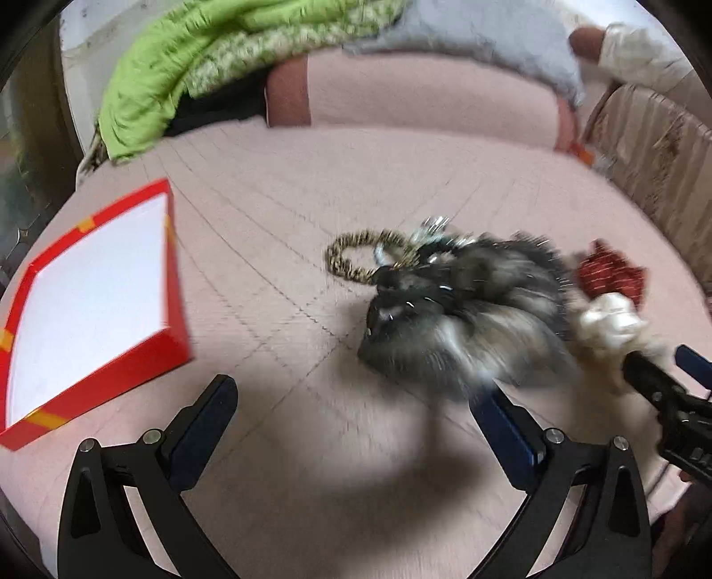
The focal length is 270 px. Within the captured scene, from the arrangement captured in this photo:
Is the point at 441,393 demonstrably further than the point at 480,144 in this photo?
No

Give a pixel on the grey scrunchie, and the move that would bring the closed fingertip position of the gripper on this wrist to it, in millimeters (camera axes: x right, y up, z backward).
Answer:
[467,321], offset (41, 26, 38)

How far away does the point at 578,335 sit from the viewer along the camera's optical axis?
15.8 cm

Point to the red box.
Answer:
(89,307)

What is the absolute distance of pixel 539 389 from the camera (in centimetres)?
13.3

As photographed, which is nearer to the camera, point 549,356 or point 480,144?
point 549,356

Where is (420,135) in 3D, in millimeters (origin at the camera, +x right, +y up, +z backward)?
(120, 294, -423)

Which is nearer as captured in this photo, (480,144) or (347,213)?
(347,213)

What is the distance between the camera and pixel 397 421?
4.98 inches

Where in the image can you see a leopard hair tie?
(356,258)

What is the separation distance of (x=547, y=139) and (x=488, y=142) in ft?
0.801

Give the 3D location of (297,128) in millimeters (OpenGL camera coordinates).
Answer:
(-111, 334, -455)

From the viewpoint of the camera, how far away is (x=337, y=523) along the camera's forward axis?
0.092m

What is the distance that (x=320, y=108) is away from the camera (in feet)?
1.506

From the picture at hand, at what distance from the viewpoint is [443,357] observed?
89mm

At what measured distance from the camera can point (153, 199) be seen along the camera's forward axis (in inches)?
10.02

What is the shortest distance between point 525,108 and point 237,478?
78.7 cm

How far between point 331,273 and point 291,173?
0.182 metres

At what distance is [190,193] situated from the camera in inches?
11.19

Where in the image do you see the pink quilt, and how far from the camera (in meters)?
(276, 214), 0.245 meters

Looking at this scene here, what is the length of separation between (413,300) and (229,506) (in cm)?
12.9
